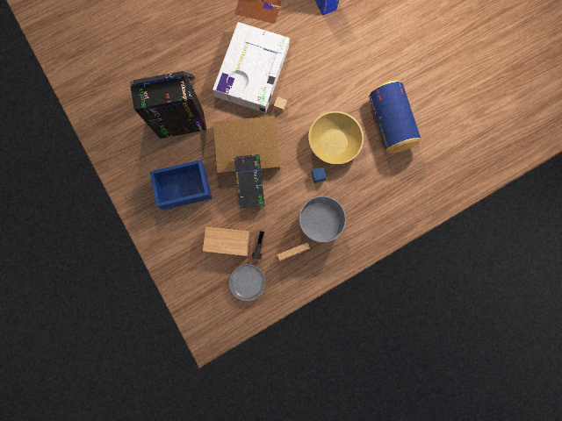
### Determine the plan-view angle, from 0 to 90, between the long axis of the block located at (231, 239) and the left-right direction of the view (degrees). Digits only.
6

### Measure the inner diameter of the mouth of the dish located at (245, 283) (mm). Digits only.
64

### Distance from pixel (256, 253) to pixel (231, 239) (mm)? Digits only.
54

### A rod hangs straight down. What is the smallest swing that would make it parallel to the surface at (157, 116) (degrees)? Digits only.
0

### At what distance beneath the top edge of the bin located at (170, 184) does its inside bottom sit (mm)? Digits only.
36

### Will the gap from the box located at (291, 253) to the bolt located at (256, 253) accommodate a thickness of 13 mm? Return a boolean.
True

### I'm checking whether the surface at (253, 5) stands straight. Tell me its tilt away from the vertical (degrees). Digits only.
90

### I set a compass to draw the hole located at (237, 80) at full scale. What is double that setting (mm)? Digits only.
42

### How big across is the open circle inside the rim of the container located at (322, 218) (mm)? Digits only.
79

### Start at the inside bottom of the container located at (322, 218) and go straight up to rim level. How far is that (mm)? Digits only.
50

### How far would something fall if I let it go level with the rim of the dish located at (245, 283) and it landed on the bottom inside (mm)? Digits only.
9

